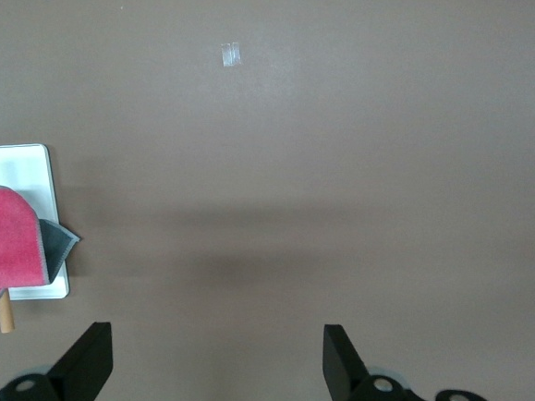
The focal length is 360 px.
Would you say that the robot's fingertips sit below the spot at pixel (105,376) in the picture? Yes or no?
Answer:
No.
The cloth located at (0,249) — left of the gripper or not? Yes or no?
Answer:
Yes.
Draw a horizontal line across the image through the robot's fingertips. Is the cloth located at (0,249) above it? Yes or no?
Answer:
Yes.
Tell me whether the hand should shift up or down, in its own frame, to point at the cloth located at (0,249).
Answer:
Down.
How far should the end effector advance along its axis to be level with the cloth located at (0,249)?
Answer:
27.2cm.
